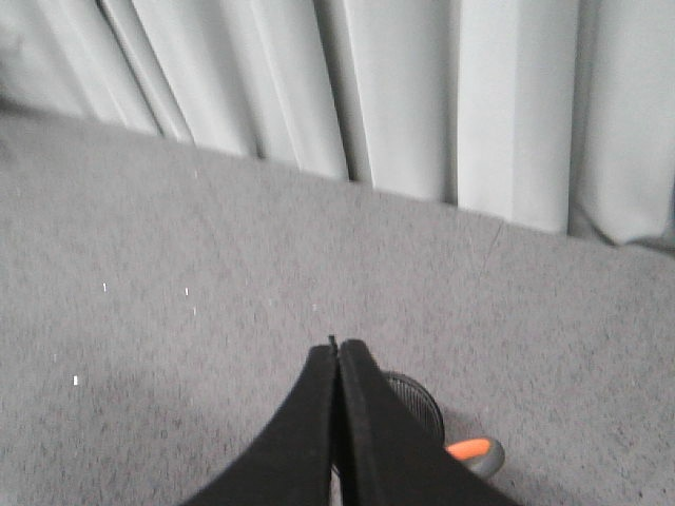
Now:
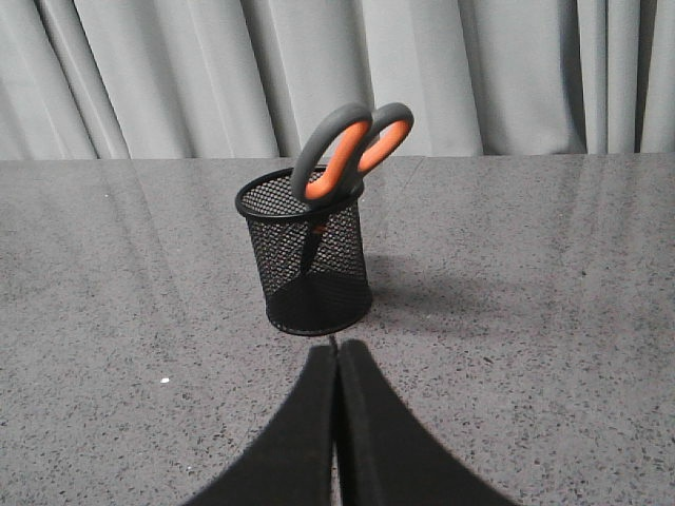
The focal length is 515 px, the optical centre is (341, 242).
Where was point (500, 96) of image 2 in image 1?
[600, 170]
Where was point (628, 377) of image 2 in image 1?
out of view
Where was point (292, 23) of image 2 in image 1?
[376, 69]
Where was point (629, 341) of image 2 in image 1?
out of view
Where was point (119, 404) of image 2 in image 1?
out of view
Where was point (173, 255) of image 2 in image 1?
[249, 346]
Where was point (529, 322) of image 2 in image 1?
out of view
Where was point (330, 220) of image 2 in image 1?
hidden
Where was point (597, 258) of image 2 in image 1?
[654, 467]
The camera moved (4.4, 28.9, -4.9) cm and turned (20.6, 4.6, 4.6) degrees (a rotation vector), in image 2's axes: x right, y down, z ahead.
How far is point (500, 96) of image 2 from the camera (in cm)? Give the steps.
Match in image 1: (600, 170)
Lens distortion: small
With the camera's turn undone = (600, 170) rotated by (-20.6, -4.6, -4.6) degrees = (553, 338)
Shift in y = 338 - 96 = 242 px
Pixels from centre = 338 - 242 = 96 px
Depth = (focal length × move down - pixels from centre × move ahead) / shift = (515 × 28.9 - 96 × (-4.9)) / 242 = (14883.5 - (-470.4)) / 242 = 15353.9 / 242 = 63.4 cm
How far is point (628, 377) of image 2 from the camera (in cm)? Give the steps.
Match in image 1: out of view, so can't triangulate
Depth by eye ≈ 29.1 cm
